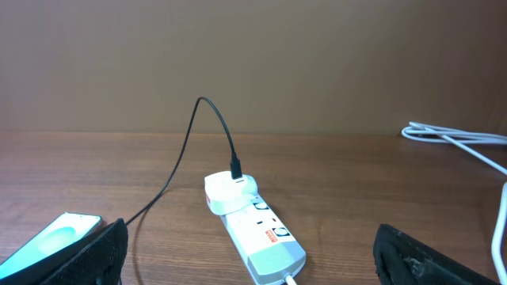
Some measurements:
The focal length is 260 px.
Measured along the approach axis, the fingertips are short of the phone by 197 mm.
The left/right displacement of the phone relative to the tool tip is 246 mm to the left.
